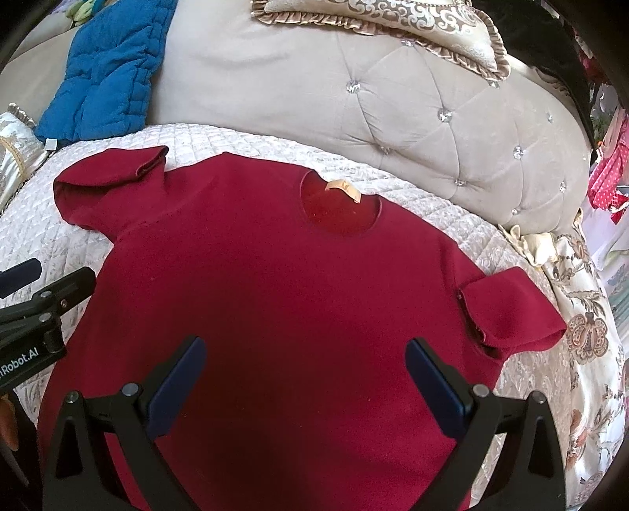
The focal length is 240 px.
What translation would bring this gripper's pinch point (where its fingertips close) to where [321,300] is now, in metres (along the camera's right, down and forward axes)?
(0.013, -0.010, 0.064)

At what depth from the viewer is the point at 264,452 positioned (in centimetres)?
11.6

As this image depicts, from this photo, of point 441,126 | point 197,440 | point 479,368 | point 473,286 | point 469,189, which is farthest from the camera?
point 469,189

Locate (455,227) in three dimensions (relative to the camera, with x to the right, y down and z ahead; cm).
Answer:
(23.5, -6.3, 31.7)

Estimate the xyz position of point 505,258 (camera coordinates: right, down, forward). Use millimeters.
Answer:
(345, -18, 304)

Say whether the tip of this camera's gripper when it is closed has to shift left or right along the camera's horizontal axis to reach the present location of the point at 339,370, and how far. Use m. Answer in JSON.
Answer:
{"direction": "right", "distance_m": 0.024}

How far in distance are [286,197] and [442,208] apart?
27.0 centimetres

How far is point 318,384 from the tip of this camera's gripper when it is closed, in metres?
0.049

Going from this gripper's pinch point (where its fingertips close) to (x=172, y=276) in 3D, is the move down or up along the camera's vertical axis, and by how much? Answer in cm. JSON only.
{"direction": "up", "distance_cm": 3.0}

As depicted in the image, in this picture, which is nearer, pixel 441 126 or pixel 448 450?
pixel 448 450

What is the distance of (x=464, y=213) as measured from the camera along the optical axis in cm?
37.4

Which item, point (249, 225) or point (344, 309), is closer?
point (344, 309)

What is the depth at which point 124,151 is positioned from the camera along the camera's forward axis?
24.2 cm

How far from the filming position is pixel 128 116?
0.338m

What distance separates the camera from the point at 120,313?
5.84 inches

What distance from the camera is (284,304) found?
185mm

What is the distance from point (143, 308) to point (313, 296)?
139mm

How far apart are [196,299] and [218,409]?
0.084 metres

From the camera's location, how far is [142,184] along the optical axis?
0.214 metres

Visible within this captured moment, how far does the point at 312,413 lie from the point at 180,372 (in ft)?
0.314

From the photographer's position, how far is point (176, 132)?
14.91 inches

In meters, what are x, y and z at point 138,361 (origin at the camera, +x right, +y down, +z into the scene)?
(-0.117, 0.066, 0.132)

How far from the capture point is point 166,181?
0.244 m

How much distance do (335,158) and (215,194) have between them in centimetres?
23.0

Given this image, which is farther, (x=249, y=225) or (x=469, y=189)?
(x=469, y=189)

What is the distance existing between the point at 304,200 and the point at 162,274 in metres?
0.173

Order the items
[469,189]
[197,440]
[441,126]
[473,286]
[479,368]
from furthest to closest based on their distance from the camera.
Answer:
[469,189], [441,126], [473,286], [479,368], [197,440]
